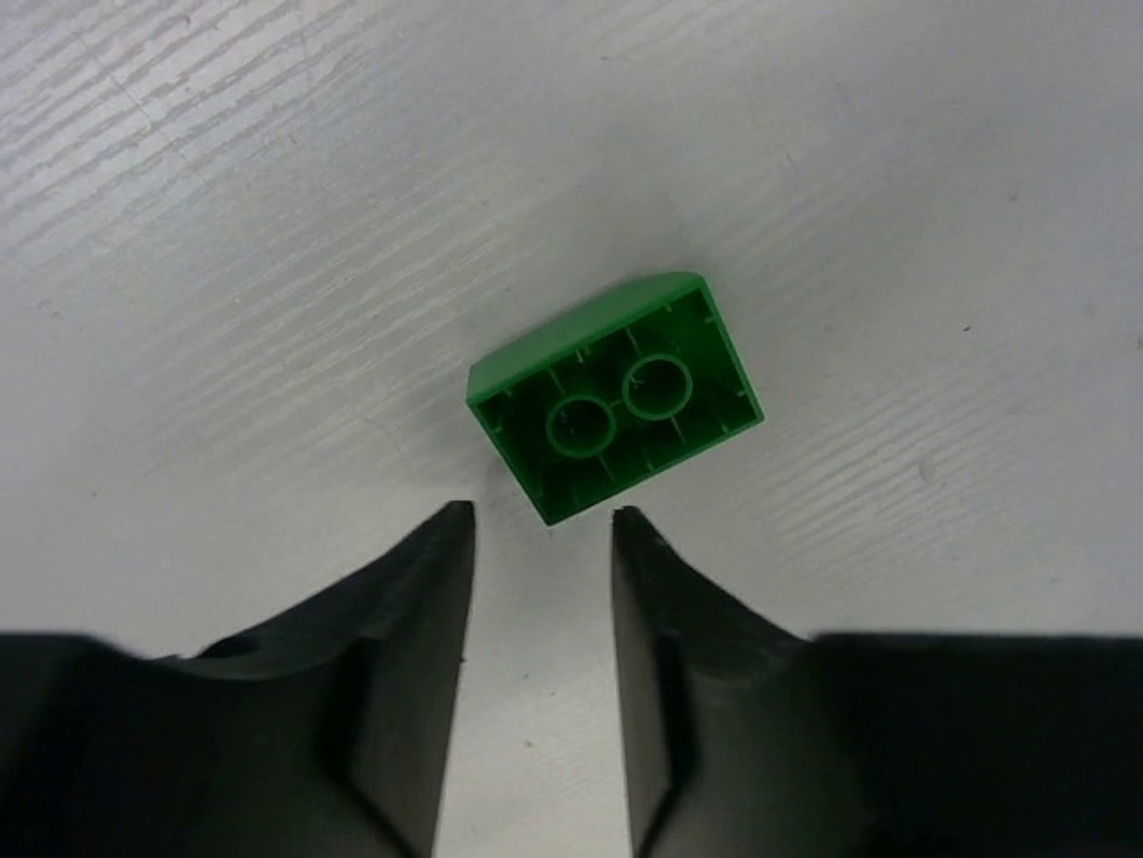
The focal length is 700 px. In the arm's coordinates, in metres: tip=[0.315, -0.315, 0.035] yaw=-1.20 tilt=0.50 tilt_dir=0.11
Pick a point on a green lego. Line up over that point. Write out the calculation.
Green lego: pixel (620, 388)
Where the gripper would land: (533, 494)
Error right in the image ≈ 0.014 m
Error up in the image ≈ 0.032 m
Image right, in the arm's axes = (cos(yaw), sin(yaw)) = (cos(-1.20), sin(-1.20)) = (0.362, -0.932)
Image up, in the arm's axes = (-sin(yaw), cos(yaw)) = (0.932, 0.362)
Move = error right · image right + error up · image up = 0.014 · (0.362, -0.932) + 0.032 · (0.932, 0.362) = (0.035, -0.001) m
Goal = tip + move = (0.315, -0.315) + (0.035, -0.001) = (0.350, -0.316) m
Length of the move = √(0.035² + (-0.001)²) = 0.035 m
Lined up before moving (within 0.02 m)? 0.035 ≥ 0.02, so no
